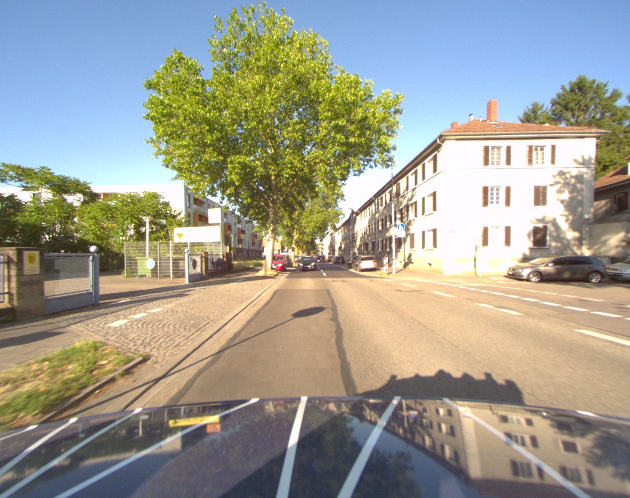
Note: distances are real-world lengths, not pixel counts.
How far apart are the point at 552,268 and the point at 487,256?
15.1ft

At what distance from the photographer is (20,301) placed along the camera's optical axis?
18.7ft

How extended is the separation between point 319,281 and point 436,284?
20.9ft

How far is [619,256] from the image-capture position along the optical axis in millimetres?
18112

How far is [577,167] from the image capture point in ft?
65.9

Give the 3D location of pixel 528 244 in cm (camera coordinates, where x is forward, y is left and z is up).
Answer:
(2000, -1495, 31)

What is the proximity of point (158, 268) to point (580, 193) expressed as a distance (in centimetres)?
2864

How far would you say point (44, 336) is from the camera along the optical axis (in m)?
5.12

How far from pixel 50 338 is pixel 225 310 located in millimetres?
3878

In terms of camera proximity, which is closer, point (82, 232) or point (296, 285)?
point (296, 285)

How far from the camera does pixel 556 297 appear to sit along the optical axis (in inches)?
411

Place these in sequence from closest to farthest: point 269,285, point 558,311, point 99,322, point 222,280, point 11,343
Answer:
1. point 11,343
2. point 99,322
3. point 558,311
4. point 269,285
5. point 222,280

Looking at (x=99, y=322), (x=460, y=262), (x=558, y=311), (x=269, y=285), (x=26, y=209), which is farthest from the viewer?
(x=26, y=209)

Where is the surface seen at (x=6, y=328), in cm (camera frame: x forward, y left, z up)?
(544, 645, -165)

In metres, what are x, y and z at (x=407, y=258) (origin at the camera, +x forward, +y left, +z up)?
(27.23, -8.98, -0.96)

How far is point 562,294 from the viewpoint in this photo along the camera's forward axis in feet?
36.5

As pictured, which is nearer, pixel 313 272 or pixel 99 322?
pixel 99 322

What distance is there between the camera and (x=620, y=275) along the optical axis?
15.0 m

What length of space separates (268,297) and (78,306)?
5769 millimetres

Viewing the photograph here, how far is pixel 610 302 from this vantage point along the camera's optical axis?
30.5ft

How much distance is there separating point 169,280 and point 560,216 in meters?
26.6

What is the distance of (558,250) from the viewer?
20.0m

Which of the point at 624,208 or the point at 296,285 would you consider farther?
the point at 624,208
